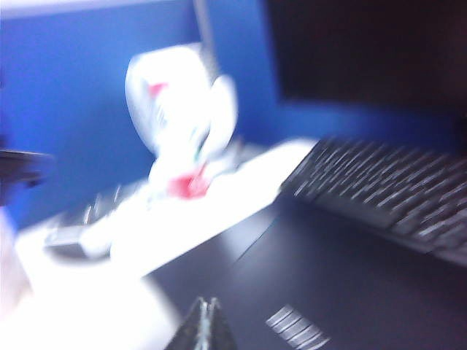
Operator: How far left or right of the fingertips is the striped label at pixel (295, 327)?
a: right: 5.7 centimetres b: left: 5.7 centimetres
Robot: a
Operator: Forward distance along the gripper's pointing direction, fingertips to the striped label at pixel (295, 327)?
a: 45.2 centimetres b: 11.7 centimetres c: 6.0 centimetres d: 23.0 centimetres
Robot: b
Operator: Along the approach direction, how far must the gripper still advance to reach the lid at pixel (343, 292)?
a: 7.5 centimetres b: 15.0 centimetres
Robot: b
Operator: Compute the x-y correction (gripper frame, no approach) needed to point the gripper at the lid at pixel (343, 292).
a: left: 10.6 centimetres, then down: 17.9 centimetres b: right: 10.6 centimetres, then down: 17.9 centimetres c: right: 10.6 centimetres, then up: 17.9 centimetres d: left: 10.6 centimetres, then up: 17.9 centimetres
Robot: b
